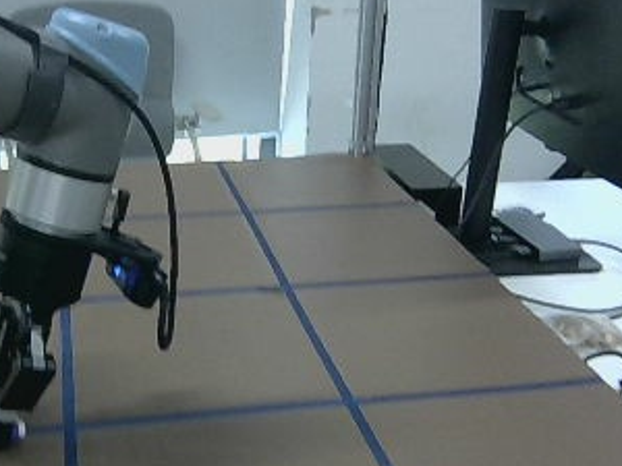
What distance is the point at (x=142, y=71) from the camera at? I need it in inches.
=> approx. 26.6 inches
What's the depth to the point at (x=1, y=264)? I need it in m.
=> approx. 0.692 meters
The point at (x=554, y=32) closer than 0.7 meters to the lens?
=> no
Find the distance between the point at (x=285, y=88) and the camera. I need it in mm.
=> approx. 2670 millimeters
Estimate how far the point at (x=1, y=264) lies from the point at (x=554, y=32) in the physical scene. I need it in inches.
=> approx. 31.7 inches
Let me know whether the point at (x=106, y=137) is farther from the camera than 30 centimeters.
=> yes
